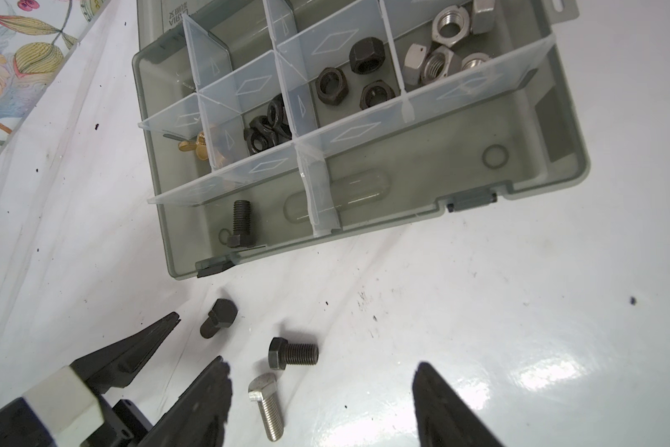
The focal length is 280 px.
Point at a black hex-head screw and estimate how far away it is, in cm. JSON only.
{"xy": [300, 354], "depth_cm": 23.8}
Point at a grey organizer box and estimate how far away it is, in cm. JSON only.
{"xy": [394, 162], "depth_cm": 22.1}
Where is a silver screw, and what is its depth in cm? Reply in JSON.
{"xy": [264, 384], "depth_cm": 25.1}
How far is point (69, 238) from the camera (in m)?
0.386
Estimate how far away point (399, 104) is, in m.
0.167
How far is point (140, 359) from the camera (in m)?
0.244
